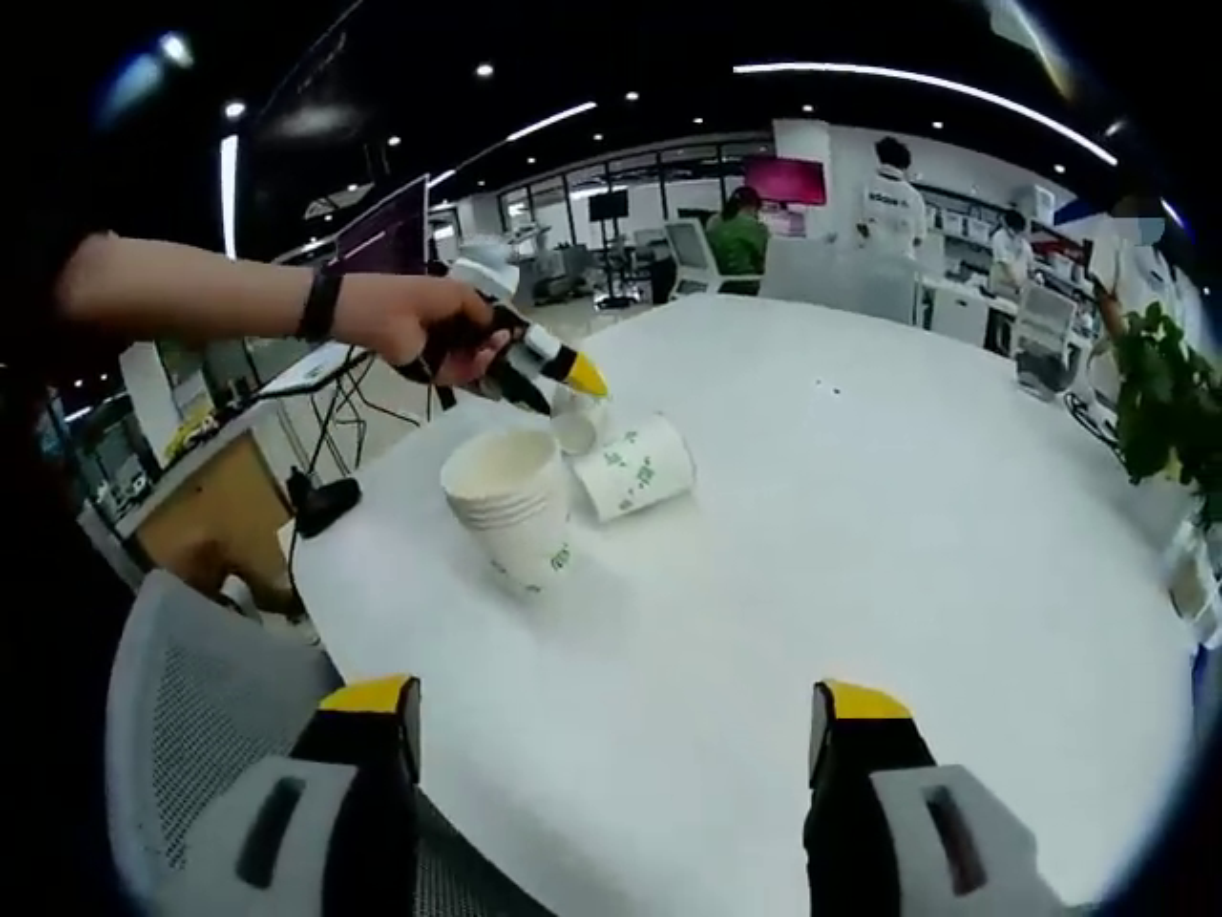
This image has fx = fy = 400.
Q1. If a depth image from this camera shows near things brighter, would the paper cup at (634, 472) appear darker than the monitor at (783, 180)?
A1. no

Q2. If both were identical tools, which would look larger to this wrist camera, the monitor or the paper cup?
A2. the paper cup

